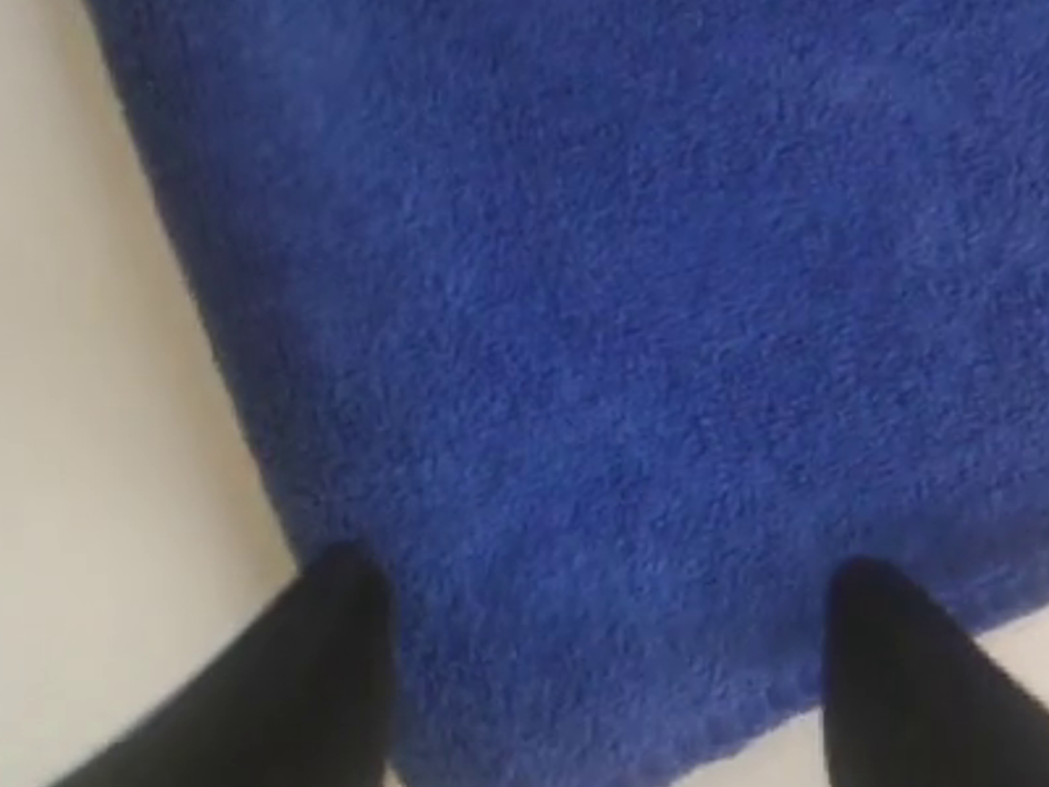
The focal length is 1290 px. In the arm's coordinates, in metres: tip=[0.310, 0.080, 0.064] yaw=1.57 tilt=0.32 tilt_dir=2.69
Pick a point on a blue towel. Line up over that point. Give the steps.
Blue towel: at (719, 166)
Spot straight below the gripper: (537, 519)
Offset right in the image ≈ 0.024 m
Offset up in the image ≈ 0.048 m
Image right, in the arm's axes = (cos(yaw), sin(yaw)) = (cos(1.57), sin(1.57)) = (0.001, 1.000)
Image up, in the arm's axes = (-sin(yaw), cos(yaw)) = (-1.000, 0.001)
Move = offset right × image right + offset up × image up = 0.024 × (0.001, 1.000) + 0.048 × (-1.000, 0.001) = (-0.048, 0.024) m
Goal = tip + move = (0.310, 0.080) + (-0.048, 0.024) = (0.262, 0.104) m
Length of the move = √((-0.048)² + 0.024²) = 0.054 m
Lined up before moving (within 0.02 m)? 0.054 ≥ 0.02, so no
